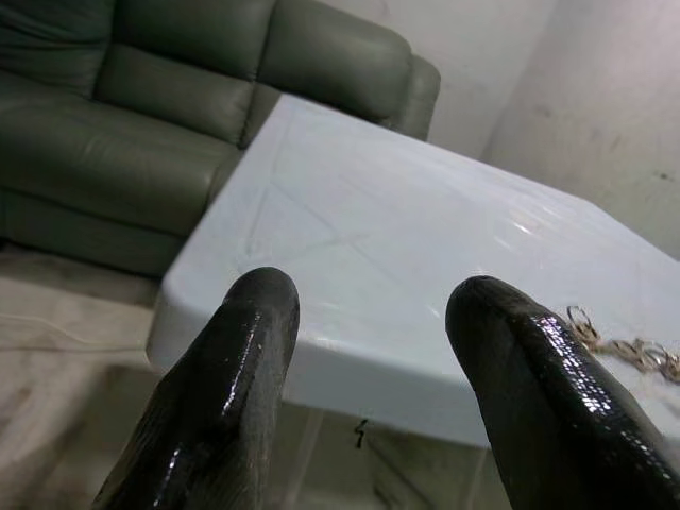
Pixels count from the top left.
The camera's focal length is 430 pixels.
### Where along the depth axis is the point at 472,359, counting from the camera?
3.7 in.

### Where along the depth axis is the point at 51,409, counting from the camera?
34.6 in.

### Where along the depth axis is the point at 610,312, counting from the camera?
16.1 in.

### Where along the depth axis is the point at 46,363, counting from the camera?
37.5 in.

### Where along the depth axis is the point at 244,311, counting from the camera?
3.0 in.

